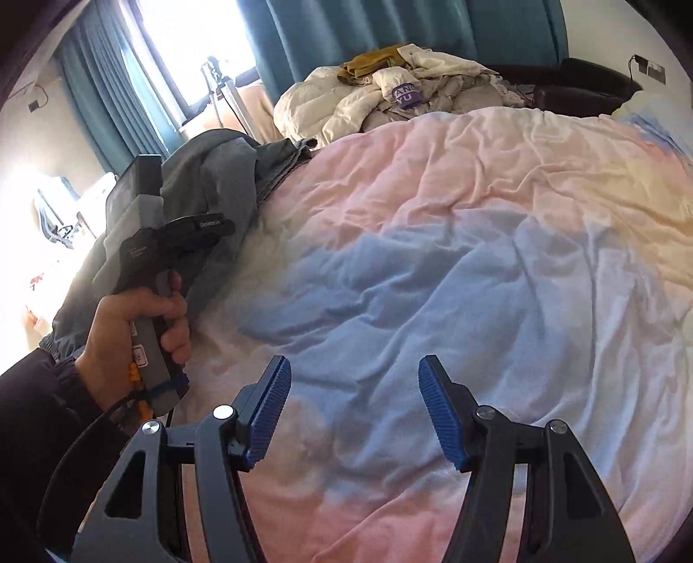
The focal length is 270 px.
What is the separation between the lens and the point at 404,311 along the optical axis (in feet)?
0.67

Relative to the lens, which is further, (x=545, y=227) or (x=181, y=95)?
(x=181, y=95)

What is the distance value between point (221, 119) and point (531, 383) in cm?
138.4

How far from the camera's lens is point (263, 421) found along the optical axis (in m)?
0.08

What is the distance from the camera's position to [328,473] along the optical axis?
5.56 inches

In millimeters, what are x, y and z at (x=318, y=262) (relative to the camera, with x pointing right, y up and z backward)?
(-35, 29, -268)

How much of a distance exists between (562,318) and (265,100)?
1.51m

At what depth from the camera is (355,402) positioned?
16.7cm

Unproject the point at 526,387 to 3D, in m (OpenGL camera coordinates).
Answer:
(0.110, -0.062, -0.133)

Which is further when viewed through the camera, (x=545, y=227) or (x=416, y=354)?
(x=545, y=227)

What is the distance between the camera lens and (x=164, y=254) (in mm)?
164

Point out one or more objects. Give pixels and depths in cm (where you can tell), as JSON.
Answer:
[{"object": "bright sunlit window", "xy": [182, 39]}, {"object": "rumpled pink-and-blue quilted bed", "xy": [476, 242], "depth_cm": 22.1}]

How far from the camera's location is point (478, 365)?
155 mm

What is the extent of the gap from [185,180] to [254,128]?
97.9 centimetres

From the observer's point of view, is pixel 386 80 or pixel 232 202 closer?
pixel 232 202

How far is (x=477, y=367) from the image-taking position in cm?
15.4

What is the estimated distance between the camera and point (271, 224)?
338 mm

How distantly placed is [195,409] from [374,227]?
0.25 meters
